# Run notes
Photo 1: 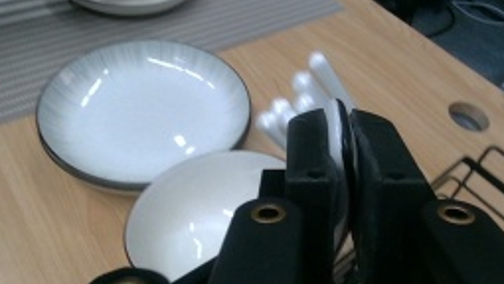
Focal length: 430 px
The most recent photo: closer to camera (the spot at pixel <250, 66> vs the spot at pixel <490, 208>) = The spot at pixel <490, 208>.
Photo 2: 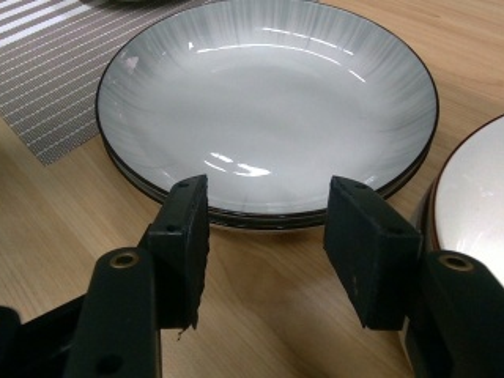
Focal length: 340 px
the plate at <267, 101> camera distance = 21.8 cm.
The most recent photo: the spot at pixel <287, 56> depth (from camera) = 23.7 cm.
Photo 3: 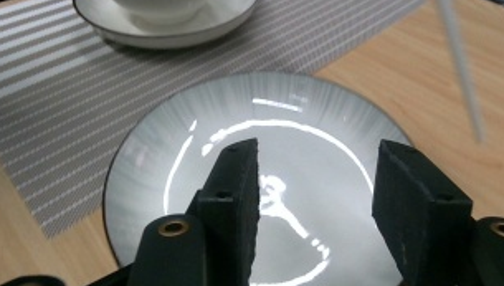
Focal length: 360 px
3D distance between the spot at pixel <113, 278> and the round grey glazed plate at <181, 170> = 16.5 cm.
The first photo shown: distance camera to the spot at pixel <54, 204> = 35.7 cm.
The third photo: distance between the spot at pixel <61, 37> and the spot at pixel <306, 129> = 26.8 cm.
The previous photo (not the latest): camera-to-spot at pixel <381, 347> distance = 14.3 cm.
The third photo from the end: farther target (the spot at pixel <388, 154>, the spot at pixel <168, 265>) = The spot at pixel <168, 265>.
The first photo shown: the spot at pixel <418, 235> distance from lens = 7.1 cm.
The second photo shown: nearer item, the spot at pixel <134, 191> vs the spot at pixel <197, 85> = The spot at pixel <134, 191>.
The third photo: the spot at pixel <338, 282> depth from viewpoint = 18.4 cm.
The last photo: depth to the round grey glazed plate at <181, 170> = 23.4 cm.
